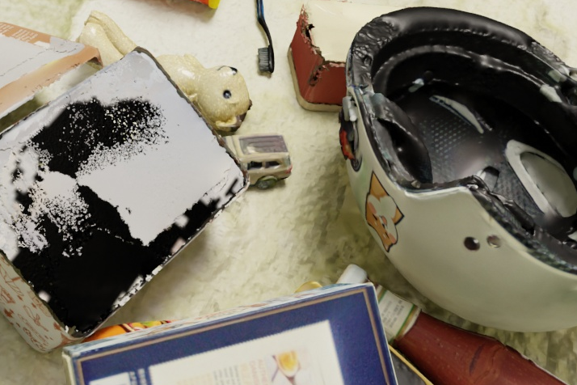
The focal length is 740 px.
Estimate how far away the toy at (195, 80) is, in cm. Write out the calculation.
Endpoints: (87, 18), (248, 112)
Physical size ≈ 15.5 cm
Size in pixels = √((248 − 87)² + (112 − 18)²) = 186 px
Depth = focal length × physical size / size in pixels = 740 × 15.5 / 186 = 61.7 cm
